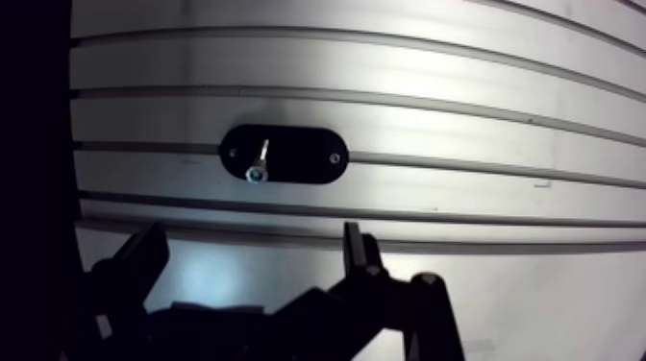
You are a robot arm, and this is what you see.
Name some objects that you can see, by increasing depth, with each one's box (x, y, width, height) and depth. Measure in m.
1. silver metal bolt: [245, 139, 24, 45], 0.256 m
2. black oval plate: [219, 125, 130, 59], 0.291 m

